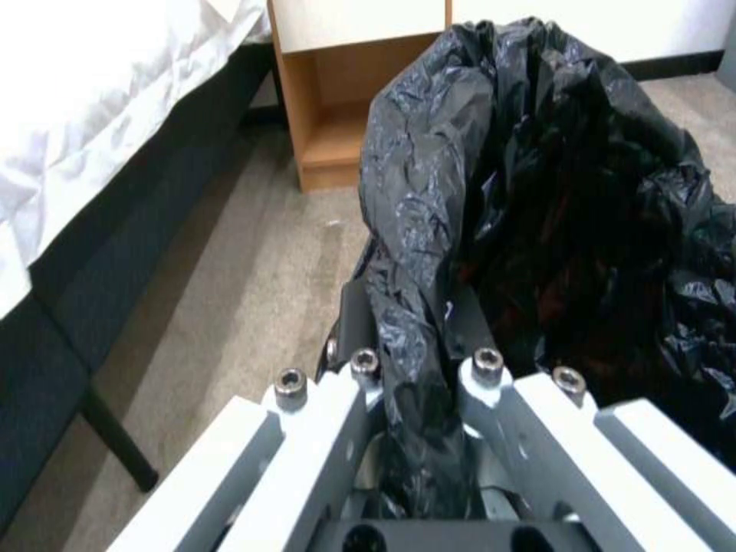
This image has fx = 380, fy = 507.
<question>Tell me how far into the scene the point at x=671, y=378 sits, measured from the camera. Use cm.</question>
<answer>It's about 18.9 centimetres away.</answer>
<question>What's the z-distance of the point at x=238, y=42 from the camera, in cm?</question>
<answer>It's roughly 68.4 centimetres from the lens.</answer>
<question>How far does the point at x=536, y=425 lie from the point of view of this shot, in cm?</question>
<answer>Looks like 7.9 centimetres.</answer>
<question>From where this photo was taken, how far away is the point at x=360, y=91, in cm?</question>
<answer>The point at x=360, y=91 sits about 118.0 centimetres away.</answer>
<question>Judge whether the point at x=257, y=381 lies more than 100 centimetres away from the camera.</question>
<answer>Nope.</answer>
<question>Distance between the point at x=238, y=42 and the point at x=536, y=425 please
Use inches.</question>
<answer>My estimate is 29.4 inches.</answer>
